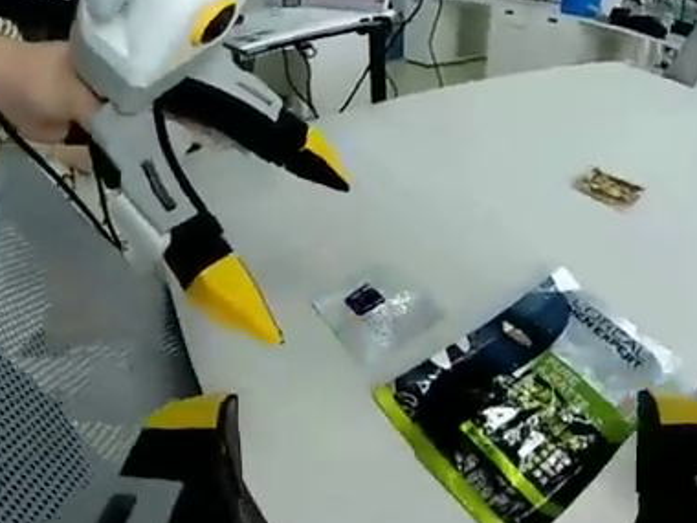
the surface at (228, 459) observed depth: 8.6 cm.
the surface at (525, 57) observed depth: 228.4 cm.
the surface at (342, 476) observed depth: 17.4 cm.
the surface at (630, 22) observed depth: 162.2 cm.
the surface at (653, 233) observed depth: 26.5 cm.
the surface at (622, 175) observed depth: 34.3 cm.
